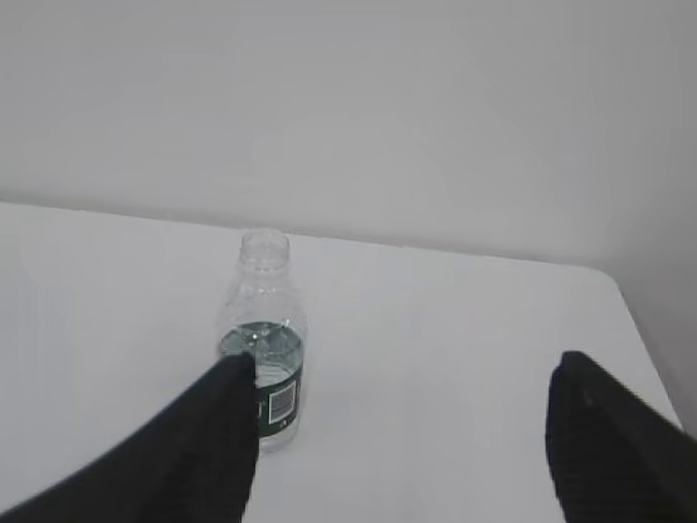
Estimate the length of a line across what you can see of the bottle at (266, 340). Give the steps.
Actual span ≈ 5.3 cm
Endpoints: (220, 340), (305, 340)
Apparent span = 305 - 220 = 85 px
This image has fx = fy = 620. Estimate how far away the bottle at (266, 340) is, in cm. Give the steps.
Depth = focal length · actual span / apparent span = 620 · 5.3 / 85 = 38.7 cm
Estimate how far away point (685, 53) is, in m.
0.596
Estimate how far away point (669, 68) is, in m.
0.606
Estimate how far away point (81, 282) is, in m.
0.576
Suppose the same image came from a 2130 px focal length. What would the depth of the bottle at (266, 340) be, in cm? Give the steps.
Depth = focal length · actual span / apparent span = 2130 · 5.3 / 85 = 132.8 cm
